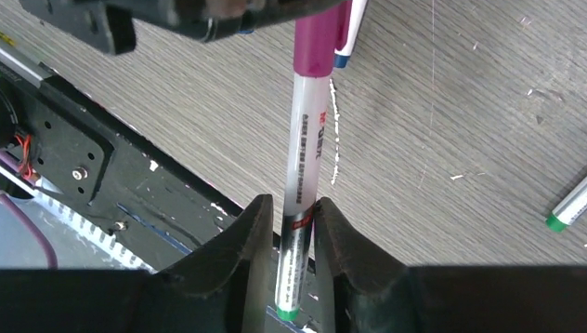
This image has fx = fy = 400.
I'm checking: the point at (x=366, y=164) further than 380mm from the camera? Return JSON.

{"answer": false}

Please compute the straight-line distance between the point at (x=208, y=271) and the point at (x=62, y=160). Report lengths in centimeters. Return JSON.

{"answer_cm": 28.7}

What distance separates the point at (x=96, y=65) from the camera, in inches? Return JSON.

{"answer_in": 10.6}

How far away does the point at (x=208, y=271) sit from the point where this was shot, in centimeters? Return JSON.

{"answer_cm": 7.8}

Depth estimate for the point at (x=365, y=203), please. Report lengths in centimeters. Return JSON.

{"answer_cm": 25.1}

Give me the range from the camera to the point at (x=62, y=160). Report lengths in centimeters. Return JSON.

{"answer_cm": 31.3}

